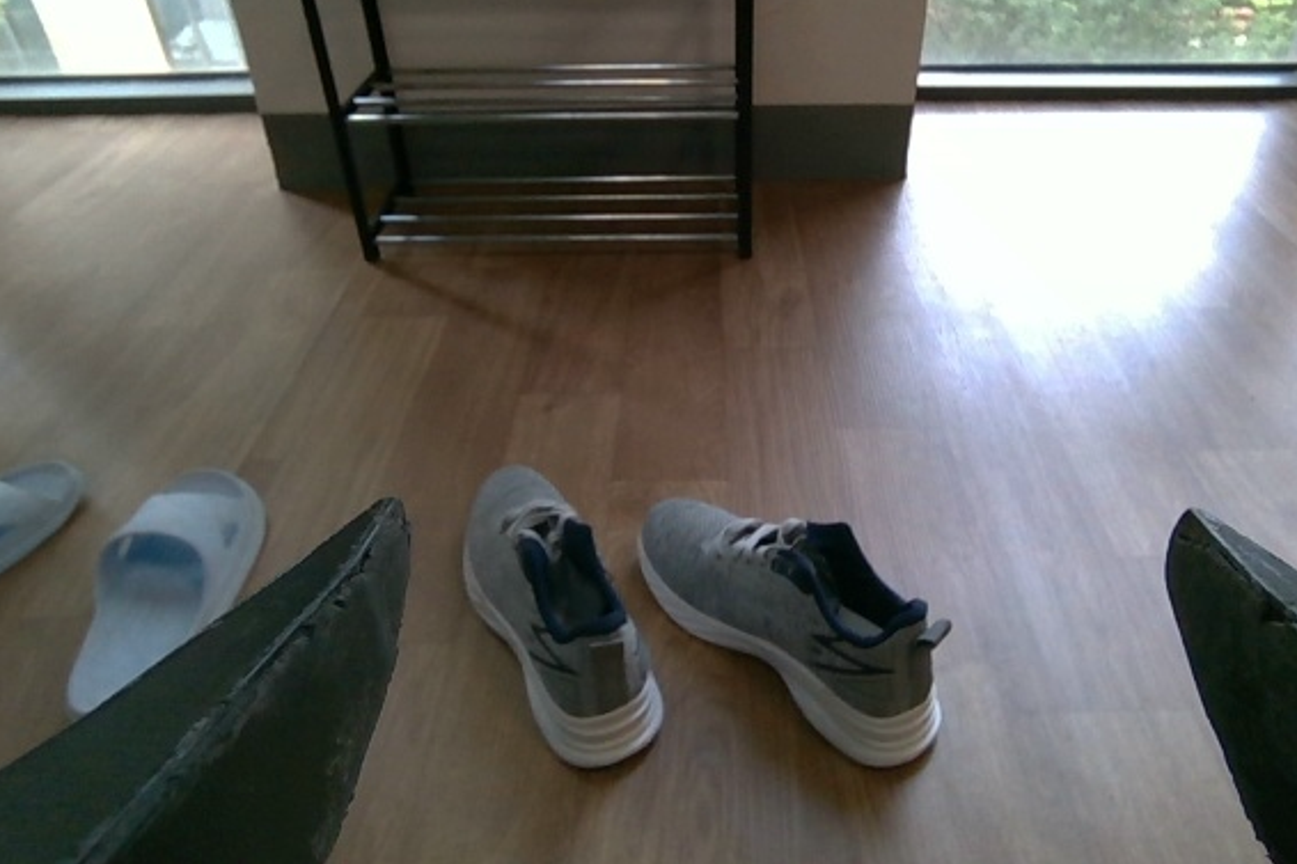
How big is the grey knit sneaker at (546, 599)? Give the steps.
Real size ≈ 24.0 cm
Edges: (490, 477), (620, 760)
Size in pixels = √((620 − 490)² + (760 − 477)²) = 311 px
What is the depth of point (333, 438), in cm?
88.4
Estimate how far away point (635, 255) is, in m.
1.218
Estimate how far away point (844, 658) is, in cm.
60.5
